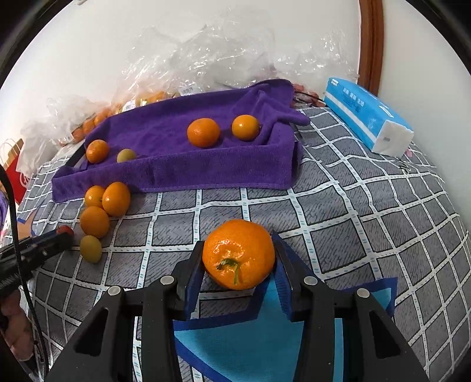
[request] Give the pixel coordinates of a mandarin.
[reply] (238, 254)
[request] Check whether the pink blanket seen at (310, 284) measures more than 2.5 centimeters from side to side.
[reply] Not in view.
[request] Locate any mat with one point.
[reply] (338, 205)
